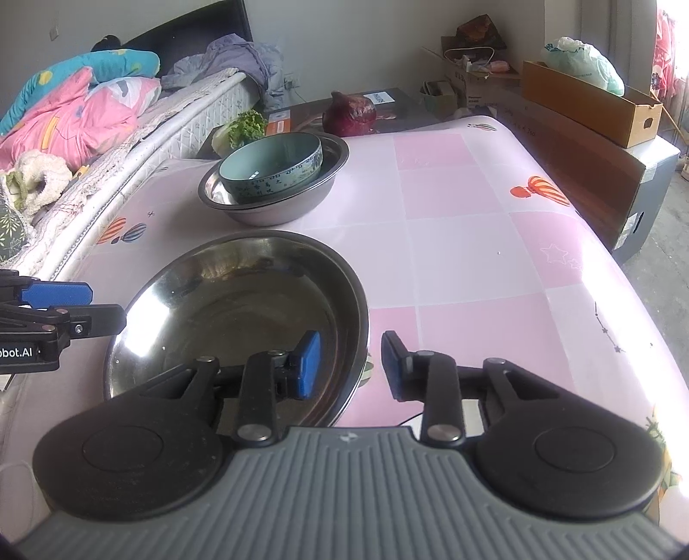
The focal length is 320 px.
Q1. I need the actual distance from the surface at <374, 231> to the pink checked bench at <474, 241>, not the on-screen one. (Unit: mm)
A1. approximately 92 mm

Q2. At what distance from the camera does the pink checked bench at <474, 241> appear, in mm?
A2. approximately 269 mm

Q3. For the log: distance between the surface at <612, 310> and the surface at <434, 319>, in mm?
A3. approximately 152 mm

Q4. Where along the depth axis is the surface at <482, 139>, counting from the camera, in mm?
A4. approximately 419 mm

